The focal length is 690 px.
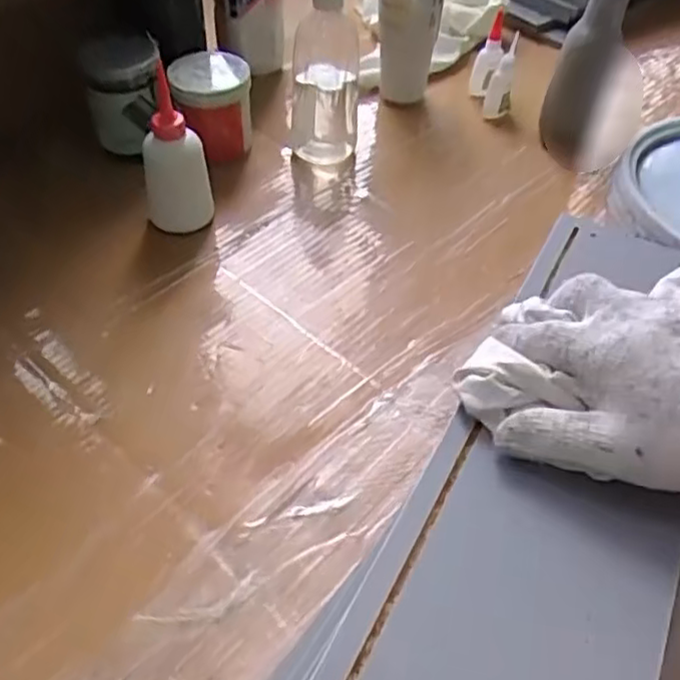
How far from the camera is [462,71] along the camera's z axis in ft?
3.151

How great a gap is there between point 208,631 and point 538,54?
98.5 centimetres

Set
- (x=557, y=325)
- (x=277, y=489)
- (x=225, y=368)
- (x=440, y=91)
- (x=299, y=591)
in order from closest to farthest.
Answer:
(x=557, y=325) < (x=299, y=591) < (x=277, y=489) < (x=225, y=368) < (x=440, y=91)

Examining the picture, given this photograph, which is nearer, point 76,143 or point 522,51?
point 76,143

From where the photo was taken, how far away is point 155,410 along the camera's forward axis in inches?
21.60

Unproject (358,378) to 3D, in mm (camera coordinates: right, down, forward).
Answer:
(15, 32, 578)

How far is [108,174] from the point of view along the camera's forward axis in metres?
0.717

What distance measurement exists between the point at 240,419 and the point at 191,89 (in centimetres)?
37.4

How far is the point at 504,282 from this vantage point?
0.671m

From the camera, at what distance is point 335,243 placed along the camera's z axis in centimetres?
71.7

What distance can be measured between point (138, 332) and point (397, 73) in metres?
0.565

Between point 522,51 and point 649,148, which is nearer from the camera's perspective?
point 649,148

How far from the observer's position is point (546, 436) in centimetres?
34.9

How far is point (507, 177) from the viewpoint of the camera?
2.725 ft

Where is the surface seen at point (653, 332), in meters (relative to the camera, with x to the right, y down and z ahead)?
(0.157, -0.004, 0.347)

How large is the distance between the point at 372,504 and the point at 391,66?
2.195ft

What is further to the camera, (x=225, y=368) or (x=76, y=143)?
(x=76, y=143)

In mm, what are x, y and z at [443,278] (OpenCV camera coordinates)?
(99, -59, 660)

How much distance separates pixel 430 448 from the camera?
0.532 m

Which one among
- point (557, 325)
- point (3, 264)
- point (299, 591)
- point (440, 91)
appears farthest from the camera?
point (440, 91)

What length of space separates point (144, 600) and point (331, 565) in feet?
0.403

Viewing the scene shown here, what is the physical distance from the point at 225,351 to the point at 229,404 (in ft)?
0.195

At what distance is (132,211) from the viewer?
692 mm
